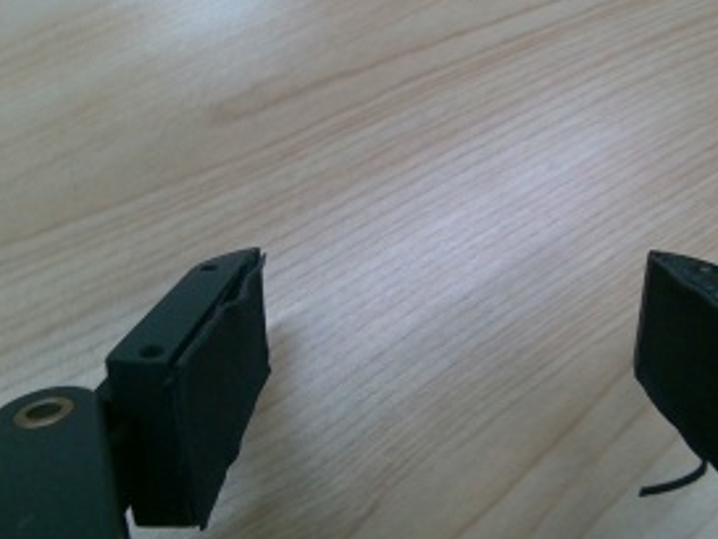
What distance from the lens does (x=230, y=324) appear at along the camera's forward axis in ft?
0.268

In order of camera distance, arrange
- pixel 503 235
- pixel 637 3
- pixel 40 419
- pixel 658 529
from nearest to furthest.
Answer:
pixel 40 419, pixel 658 529, pixel 503 235, pixel 637 3

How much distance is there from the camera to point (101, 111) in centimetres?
14.0

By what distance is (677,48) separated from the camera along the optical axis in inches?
5.96

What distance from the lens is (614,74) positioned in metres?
0.148

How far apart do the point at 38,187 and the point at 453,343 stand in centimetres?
9.9

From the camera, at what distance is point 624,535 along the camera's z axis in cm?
10.7

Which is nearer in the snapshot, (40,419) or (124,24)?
(40,419)

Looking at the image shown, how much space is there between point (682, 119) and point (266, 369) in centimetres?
12.2

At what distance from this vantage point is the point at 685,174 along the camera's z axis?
5.37 inches

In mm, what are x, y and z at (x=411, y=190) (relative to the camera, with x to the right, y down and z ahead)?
(13, -19, 134)

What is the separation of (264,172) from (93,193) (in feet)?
0.125

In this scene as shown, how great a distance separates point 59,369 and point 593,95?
141 mm

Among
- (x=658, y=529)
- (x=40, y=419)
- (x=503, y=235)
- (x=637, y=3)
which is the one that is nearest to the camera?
(x=40, y=419)

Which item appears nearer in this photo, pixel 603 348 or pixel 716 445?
pixel 716 445

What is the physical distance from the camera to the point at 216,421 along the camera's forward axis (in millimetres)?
78

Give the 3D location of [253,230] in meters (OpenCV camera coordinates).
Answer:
(-0.023, -0.009, 0.129)

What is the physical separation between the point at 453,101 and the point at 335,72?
3.1cm

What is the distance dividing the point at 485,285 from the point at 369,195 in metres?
0.034

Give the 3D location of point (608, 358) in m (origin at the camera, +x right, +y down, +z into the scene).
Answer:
(0.054, 0.019, 0.119)

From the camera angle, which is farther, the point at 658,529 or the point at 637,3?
the point at 637,3

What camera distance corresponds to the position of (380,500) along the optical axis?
0.109 m

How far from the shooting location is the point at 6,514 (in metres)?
0.053
